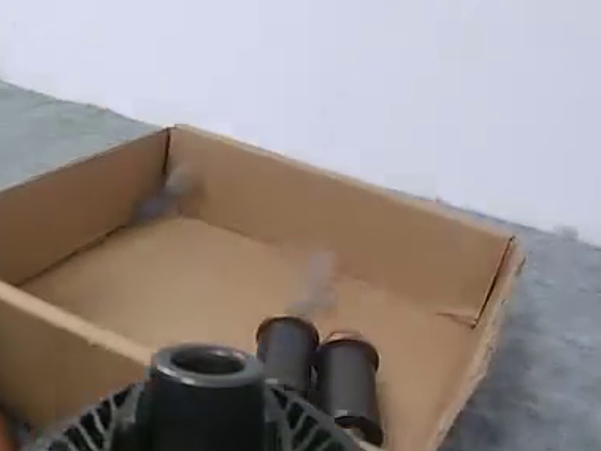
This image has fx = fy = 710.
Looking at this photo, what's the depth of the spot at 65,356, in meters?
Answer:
0.177 meters.
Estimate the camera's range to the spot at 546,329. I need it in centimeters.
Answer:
29.8 centimeters.
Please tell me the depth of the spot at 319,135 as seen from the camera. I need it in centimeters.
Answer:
42.8 centimeters.
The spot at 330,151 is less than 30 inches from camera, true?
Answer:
Yep.
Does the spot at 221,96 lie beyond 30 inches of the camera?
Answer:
Nope.
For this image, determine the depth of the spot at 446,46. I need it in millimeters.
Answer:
390 millimeters.
